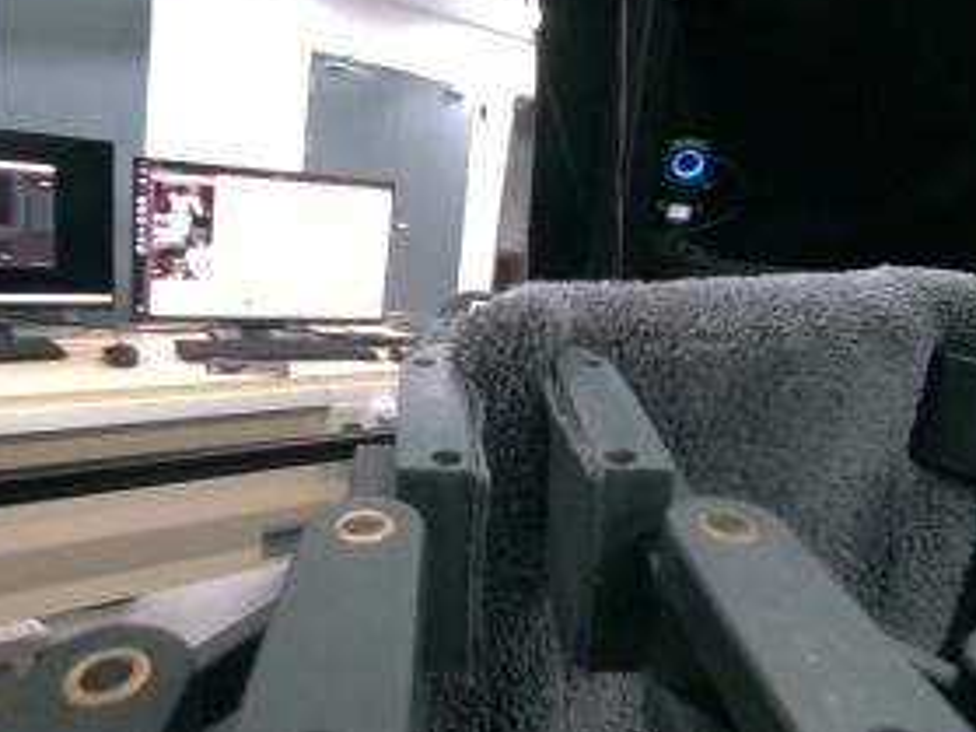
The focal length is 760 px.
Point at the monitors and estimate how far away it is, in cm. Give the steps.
Position in the image: (260, 243)
Edges: (138, 240), (390, 250)
Size in the image = √((390 − 138)² + (250 − 240)²) = 252 px
True size ≈ 60.0 cm
Depth = focal length × true size / size in the image = 760 × 60.0 / 252 = 181.0 cm
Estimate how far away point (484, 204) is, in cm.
573.8
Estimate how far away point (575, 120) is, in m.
1.42
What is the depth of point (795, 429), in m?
0.16
